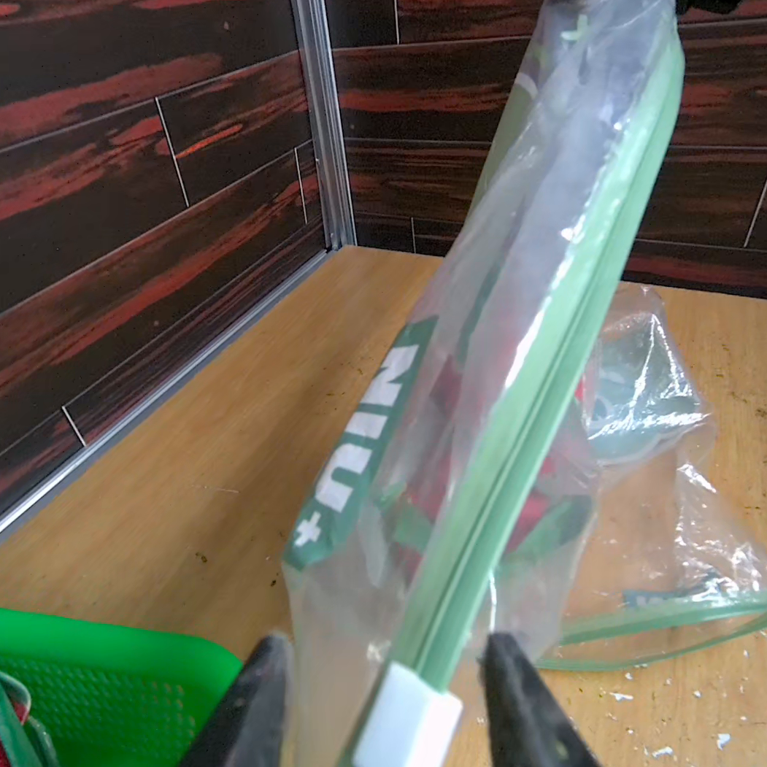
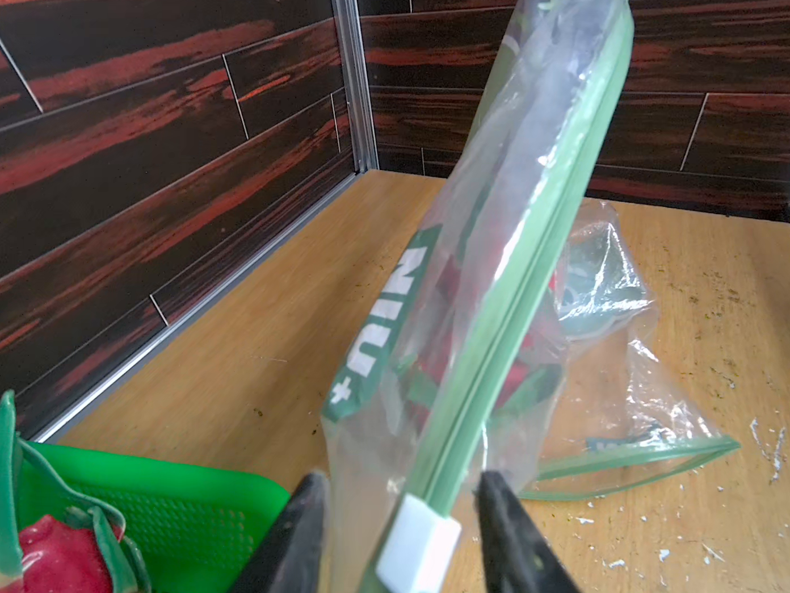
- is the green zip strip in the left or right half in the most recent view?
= right
